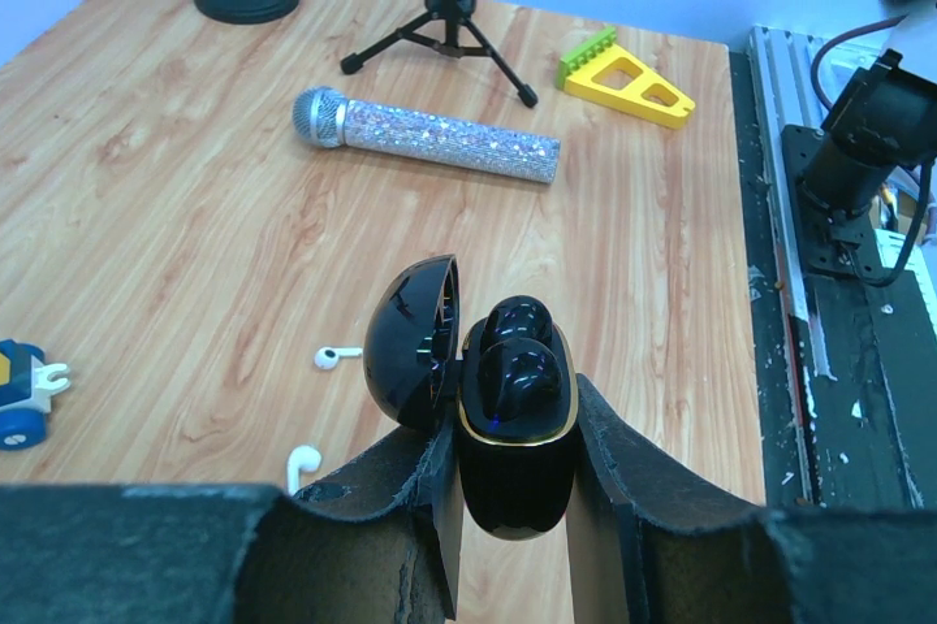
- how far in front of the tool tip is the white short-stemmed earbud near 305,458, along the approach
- 2.6 inches
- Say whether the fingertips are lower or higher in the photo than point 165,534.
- higher
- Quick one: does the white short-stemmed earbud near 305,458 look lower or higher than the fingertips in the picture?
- lower
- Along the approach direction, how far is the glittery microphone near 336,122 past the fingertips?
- 13.6 inches
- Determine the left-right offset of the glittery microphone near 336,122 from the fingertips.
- 6.3 inches left
